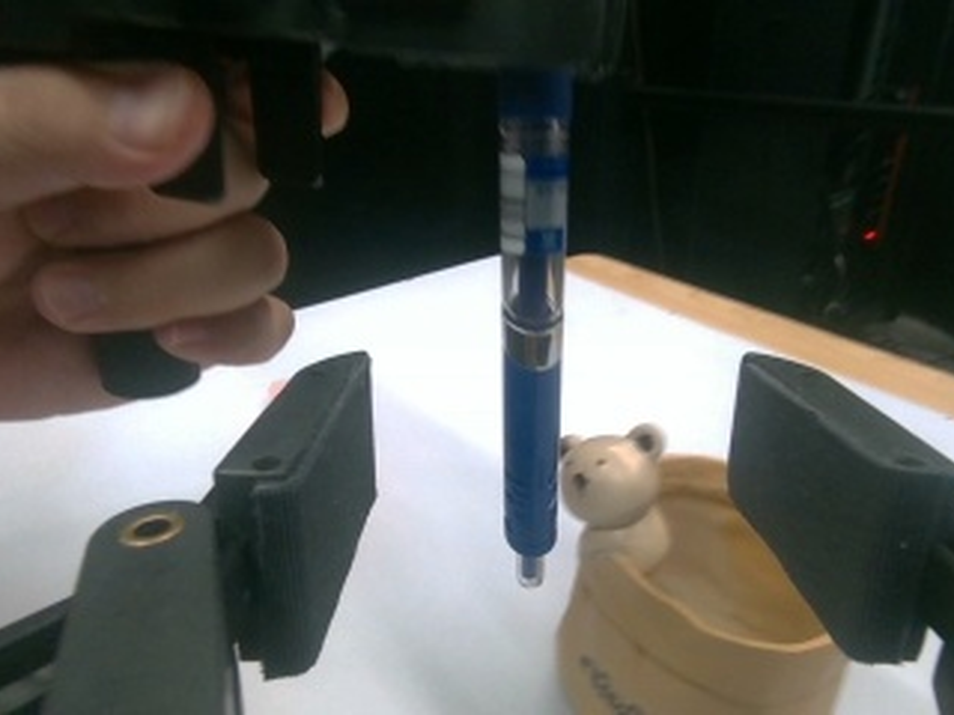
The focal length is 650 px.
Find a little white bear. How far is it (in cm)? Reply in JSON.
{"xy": [606, 478], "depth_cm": 16.8}
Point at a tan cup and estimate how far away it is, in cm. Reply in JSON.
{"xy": [696, 636], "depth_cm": 15.4}
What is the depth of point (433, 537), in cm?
29.1
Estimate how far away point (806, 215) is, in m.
1.46
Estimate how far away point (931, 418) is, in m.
0.36
